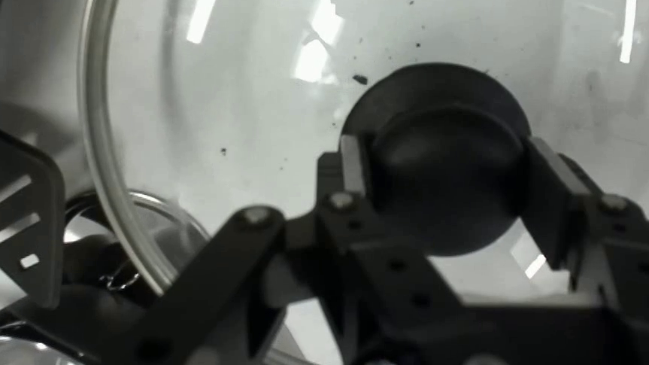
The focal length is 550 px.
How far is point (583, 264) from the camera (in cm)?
12.5
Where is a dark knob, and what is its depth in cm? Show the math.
Position in the image: (450, 207)
Endpoints: (412, 65), (478, 249)
Apparent size = sqrt((478 - 412)**2 + (249 - 65)**2) = 195 px
Physical size ~ 5.9 cm
Depth = focal length * physical size / apparent size = 550 * 5.9 / 195 = 16.6 cm
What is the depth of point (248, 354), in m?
0.103
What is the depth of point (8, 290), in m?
0.313
